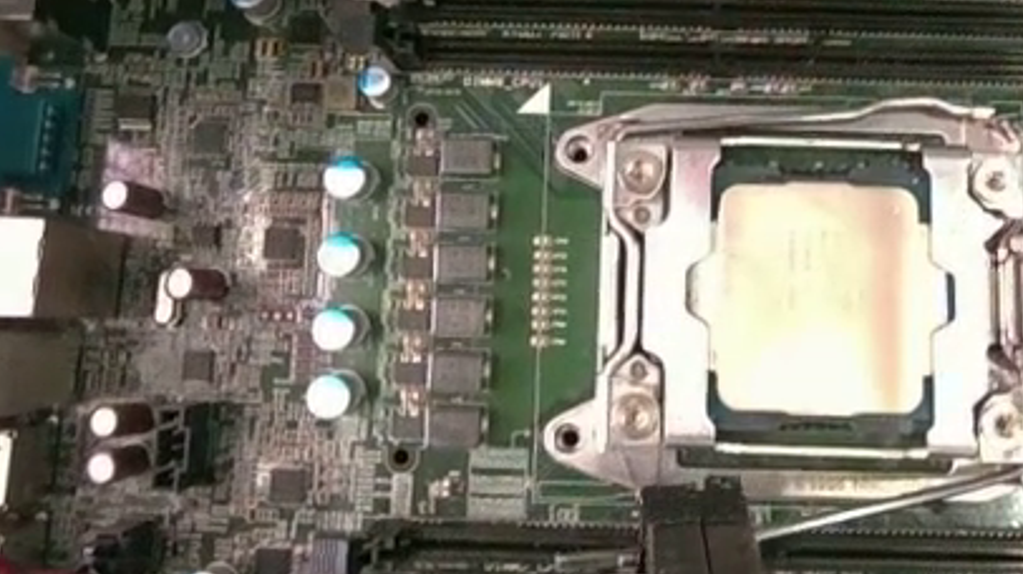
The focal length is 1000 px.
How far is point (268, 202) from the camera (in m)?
0.199
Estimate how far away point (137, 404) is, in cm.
18.8
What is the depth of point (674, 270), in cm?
19.1
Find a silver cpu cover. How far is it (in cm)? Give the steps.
Pixel: (817, 331)
Endpoints: (809, 110), (814, 498)
Span in the image = sqrt((814 - 809)^2 + (498 - 110)^2) = 388 px
Real span ≈ 7.4 cm
Distance from the camera = focal length * real span / span in the image = 1000 * 7.4 / 388 = 19.1 cm
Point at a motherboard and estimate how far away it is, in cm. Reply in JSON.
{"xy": [530, 192], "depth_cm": 19.9}
